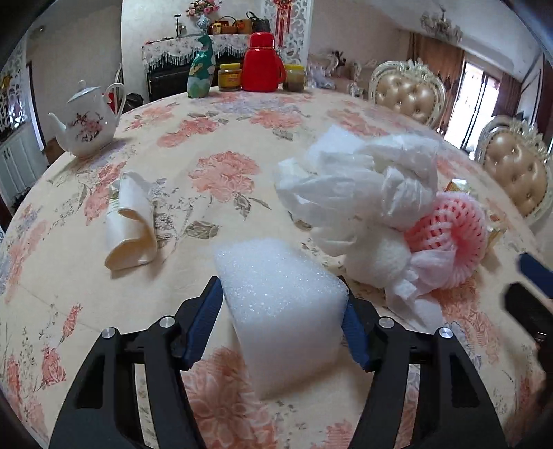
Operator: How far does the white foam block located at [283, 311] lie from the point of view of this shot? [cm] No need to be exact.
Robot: Close to 9 centimeters.
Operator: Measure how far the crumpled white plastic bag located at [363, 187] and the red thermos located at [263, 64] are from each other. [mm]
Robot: Just about 718 millimeters.
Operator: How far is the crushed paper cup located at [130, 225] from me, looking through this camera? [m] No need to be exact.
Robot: 0.15 meters, roughly.
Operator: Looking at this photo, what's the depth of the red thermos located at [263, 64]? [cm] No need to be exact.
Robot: I'd estimate 58 centimeters.
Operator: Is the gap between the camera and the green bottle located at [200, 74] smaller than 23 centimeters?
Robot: no
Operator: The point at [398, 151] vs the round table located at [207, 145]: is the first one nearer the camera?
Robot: yes
